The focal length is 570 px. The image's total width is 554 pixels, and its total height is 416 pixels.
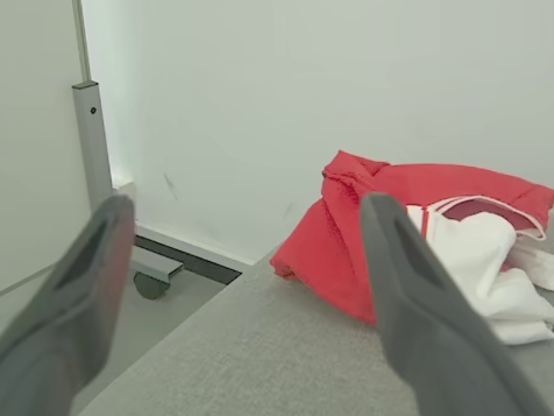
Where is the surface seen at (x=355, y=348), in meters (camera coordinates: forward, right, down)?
(0.372, 0.051, 0.091)

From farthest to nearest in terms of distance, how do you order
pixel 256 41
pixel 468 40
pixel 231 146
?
pixel 231 146 → pixel 256 41 → pixel 468 40

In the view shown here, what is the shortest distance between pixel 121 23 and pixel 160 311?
0.516 meters

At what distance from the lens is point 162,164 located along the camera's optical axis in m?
1.023

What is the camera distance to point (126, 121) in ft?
3.403

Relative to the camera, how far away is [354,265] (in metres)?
0.376

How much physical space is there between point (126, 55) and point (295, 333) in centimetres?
75.0

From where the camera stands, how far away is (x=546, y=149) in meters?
0.689

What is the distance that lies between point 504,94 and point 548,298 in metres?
0.357

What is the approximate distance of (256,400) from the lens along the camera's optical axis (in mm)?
340

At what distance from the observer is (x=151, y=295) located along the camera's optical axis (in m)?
1.032

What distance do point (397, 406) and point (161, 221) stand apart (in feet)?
2.632

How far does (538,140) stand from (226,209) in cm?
49.8

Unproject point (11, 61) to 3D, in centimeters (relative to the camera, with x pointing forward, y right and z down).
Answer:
(82.1, -40.0, -22.1)

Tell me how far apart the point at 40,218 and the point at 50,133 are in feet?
0.477

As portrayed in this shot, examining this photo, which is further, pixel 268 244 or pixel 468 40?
pixel 268 244

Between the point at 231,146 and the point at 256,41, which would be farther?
the point at 231,146

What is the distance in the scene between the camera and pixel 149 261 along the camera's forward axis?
100.1 cm

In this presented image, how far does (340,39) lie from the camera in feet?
2.551

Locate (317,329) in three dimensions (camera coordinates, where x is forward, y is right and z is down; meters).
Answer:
(0.394, 0.028, 0.083)

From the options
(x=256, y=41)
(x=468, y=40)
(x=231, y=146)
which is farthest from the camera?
(x=231, y=146)

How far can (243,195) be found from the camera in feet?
3.112
